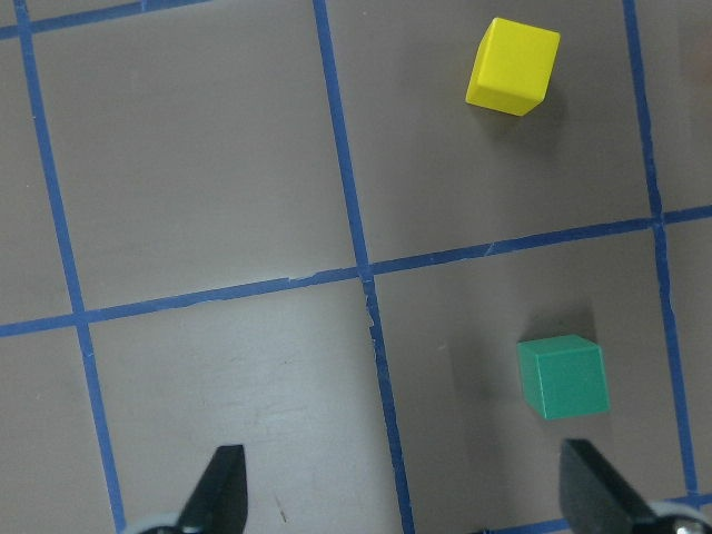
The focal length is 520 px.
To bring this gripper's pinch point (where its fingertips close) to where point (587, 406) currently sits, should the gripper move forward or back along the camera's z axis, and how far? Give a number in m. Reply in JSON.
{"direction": "forward", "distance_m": 0.212}

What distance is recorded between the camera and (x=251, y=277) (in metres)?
0.420

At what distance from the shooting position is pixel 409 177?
0.415 metres

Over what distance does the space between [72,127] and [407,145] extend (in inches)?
10.61

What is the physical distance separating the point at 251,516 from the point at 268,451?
58 millimetres

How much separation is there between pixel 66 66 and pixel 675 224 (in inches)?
19.93

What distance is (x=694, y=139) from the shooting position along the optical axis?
1.354ft

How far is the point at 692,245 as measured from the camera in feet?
1.369

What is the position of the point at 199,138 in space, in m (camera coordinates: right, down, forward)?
(-0.128, -0.105, 0.414)

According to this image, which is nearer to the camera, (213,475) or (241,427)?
(213,475)

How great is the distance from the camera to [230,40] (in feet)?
1.345

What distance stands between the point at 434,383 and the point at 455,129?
0.206 metres

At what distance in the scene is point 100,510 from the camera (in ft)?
1.414

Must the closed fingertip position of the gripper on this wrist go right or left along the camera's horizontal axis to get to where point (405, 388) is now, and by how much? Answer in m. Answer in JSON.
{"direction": "right", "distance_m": 0.026}

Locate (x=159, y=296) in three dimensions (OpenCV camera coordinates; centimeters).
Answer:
(-16.3, 2.2, 42.1)

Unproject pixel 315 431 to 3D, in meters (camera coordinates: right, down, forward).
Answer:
(-0.036, 0.134, 0.427)

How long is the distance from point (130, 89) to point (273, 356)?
24.3cm

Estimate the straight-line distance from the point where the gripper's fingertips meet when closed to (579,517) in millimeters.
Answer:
53

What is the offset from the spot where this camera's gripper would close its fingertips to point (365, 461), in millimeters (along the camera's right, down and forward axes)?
(-7, 102, 268)

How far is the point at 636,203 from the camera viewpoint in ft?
1.363

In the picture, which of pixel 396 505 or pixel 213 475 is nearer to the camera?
pixel 213 475

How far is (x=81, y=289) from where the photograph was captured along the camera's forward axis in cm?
42.1

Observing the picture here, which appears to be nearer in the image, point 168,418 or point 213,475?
point 213,475

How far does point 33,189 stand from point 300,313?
0.238 meters

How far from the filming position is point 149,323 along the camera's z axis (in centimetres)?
42.3
